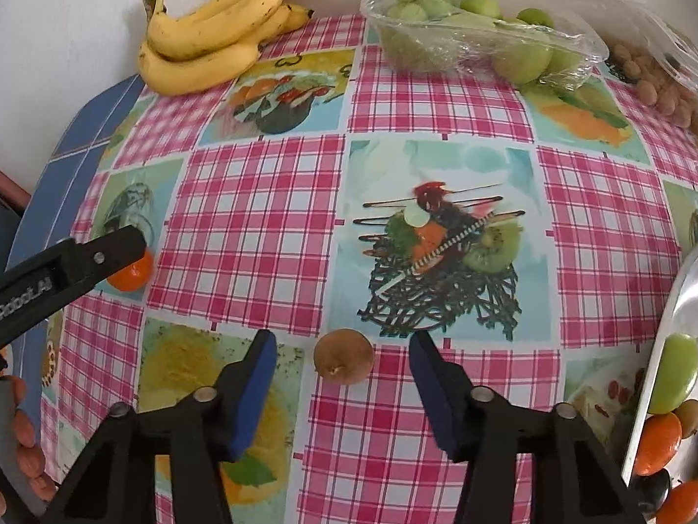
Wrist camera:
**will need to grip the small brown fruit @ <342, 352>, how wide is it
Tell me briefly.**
About 26 mm.

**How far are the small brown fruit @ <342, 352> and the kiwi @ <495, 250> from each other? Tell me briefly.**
94 mm or so.

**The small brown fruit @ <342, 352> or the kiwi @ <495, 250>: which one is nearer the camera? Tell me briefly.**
The small brown fruit is in front.

